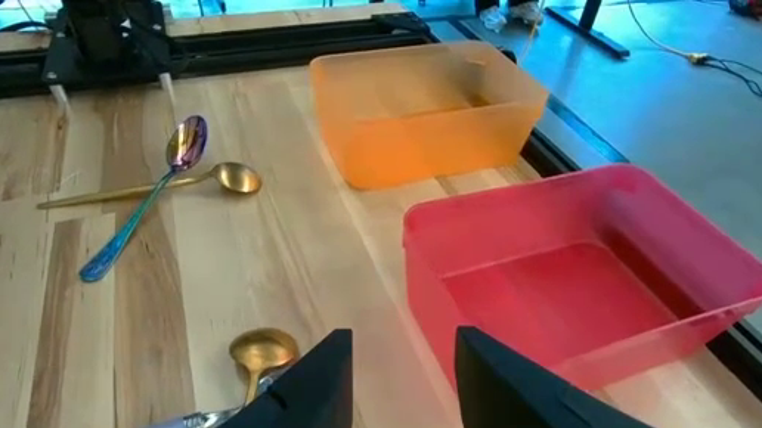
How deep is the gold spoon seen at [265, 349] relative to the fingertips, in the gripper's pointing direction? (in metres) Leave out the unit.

0.157

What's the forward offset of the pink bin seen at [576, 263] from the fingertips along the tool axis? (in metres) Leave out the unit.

0.239

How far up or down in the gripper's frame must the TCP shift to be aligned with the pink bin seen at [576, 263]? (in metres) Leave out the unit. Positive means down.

0.067

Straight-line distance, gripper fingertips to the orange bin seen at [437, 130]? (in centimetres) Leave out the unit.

31.1

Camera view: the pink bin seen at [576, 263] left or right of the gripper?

right

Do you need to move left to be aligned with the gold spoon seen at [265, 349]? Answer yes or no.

Yes

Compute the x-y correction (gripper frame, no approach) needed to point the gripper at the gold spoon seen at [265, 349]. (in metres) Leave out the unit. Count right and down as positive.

-0.068, 0.092

